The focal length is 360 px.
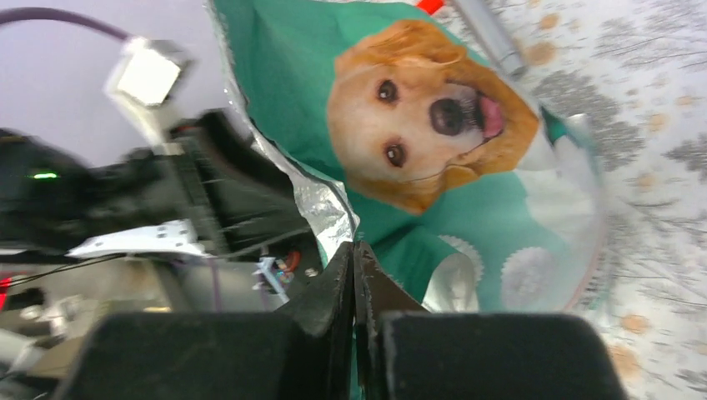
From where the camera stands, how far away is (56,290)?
71.3 centimetres

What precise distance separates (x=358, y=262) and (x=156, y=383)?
8.9 cm

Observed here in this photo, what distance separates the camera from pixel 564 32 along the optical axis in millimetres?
405

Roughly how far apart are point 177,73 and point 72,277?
698mm

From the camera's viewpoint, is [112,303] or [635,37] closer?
[635,37]

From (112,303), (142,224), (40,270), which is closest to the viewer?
(142,224)

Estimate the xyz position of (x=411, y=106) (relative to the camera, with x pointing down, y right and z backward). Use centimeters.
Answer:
(-5.2, 2.9, -19.0)

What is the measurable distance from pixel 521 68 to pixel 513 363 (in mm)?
457

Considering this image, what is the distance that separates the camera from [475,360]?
0.030 m

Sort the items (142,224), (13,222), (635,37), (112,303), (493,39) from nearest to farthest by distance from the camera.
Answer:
(13,222)
(142,224)
(635,37)
(493,39)
(112,303)

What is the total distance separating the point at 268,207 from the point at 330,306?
212 millimetres

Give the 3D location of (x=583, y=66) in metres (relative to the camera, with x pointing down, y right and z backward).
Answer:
(-0.150, 0.246, -0.388)

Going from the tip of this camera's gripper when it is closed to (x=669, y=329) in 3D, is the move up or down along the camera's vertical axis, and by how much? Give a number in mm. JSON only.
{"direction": "down", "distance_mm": 92}

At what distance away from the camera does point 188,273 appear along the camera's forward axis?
32.23 inches

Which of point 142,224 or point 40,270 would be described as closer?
point 142,224

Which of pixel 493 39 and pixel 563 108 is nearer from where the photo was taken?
pixel 563 108

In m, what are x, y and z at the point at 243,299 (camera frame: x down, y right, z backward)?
(0.180, -0.215, -0.678)

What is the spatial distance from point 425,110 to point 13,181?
0.781ft

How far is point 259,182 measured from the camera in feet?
0.880

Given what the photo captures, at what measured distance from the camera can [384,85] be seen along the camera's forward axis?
0.186 m

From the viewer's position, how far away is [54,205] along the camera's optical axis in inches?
9.15

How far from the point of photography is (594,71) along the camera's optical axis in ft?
1.248

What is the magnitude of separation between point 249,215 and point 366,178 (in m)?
0.128

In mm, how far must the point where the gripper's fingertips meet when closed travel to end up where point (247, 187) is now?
144

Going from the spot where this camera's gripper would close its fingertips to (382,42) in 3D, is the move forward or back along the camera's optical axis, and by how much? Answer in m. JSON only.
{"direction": "forward", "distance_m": 0.033}

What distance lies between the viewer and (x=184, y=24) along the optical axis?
2.043 ft

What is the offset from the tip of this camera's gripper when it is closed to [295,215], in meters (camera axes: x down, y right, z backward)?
(-0.009, -0.048, -0.139)
